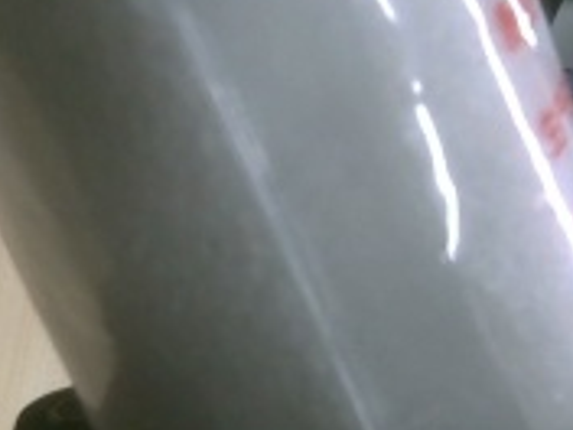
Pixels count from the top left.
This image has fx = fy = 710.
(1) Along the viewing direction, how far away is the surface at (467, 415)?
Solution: 59 millimeters
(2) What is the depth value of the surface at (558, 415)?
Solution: 59 millimeters
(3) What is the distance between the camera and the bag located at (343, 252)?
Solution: 57 millimeters
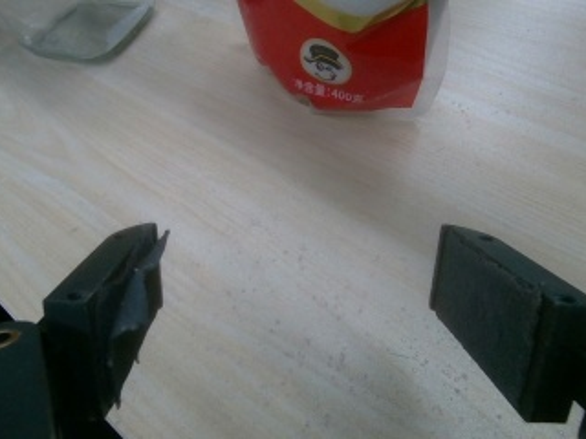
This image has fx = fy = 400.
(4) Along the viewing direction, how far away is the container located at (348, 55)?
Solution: 151 millimeters
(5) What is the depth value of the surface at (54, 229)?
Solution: 165 millimeters
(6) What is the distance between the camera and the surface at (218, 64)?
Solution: 222 millimeters
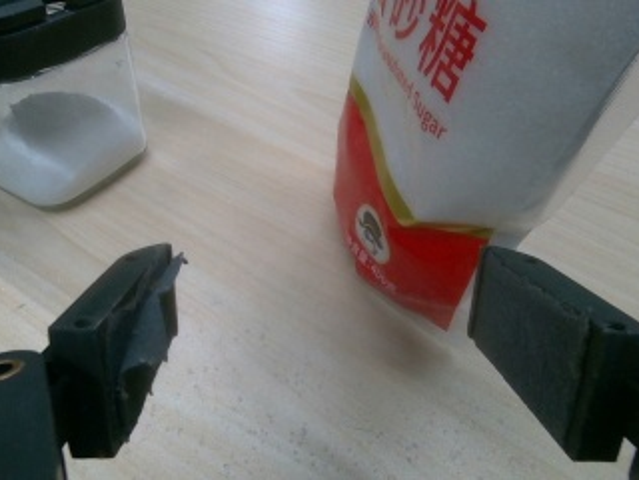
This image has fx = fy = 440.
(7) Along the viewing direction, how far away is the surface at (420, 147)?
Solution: 129 millimeters
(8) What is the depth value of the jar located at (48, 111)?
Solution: 174 millimeters
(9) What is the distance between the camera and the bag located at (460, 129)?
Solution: 115 millimeters
